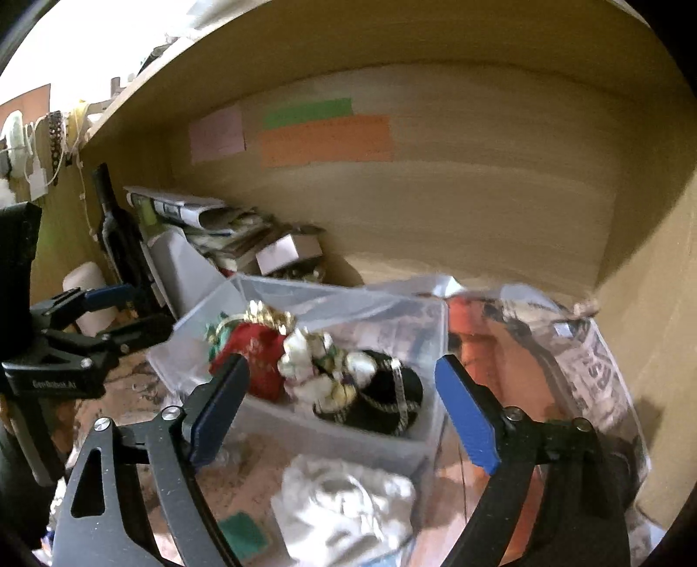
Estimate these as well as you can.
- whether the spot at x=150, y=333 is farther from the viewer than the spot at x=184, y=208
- No.
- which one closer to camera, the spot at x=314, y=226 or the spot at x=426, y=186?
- The spot at x=426, y=186.
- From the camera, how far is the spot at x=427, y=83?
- Approx. 0.236 m.
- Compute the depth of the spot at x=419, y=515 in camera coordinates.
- Approx. 0.139 m.
